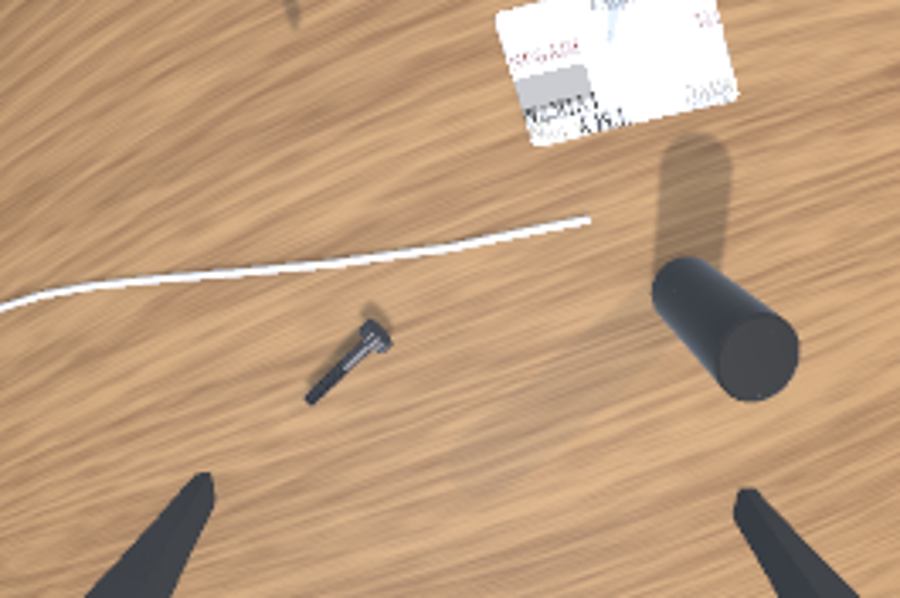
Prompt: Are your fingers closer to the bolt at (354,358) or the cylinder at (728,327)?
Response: the cylinder

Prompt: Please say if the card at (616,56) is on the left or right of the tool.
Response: right

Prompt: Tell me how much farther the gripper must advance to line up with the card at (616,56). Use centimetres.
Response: 15.4 cm

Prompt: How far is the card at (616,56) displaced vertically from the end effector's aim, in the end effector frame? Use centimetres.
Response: up by 9.4 cm

